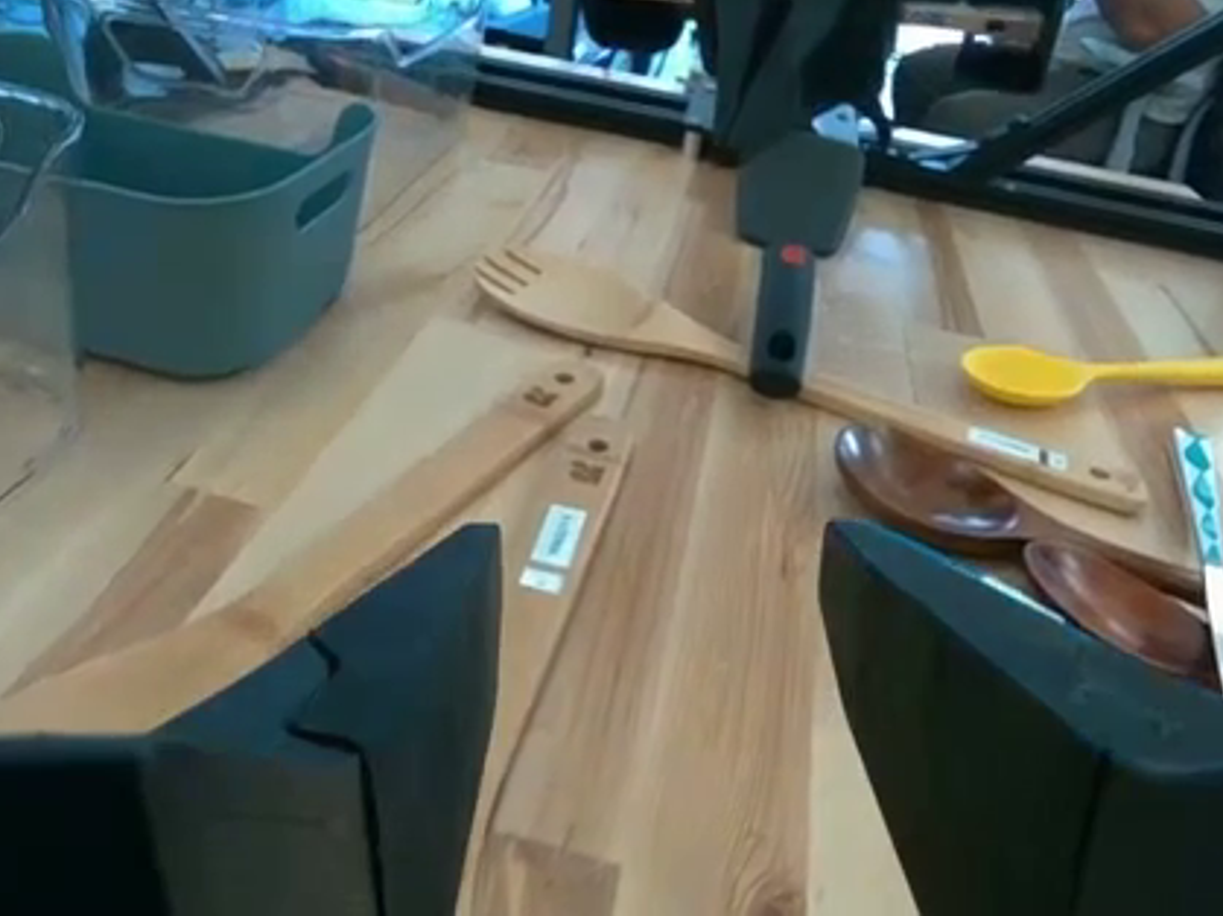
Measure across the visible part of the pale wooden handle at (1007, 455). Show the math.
Physical span ≈ 14.3 cm
Endpoints: (800, 394), (1144, 497)
Span in pixels = sqrt((1144 - 800)^2 + (497 - 394)^2) = 359 px
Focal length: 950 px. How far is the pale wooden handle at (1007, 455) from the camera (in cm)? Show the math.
Depth = focal length * physical span / span in pixels = 950 * 14.3 / 359 = 37.8 cm
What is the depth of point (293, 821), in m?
0.05
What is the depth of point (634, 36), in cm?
39.9
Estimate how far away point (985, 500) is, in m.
0.35
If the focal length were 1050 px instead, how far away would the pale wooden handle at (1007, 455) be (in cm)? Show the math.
Depth = focal length * physical span / span in pixels = 1050 * 14.3 / 359 = 41.8 cm
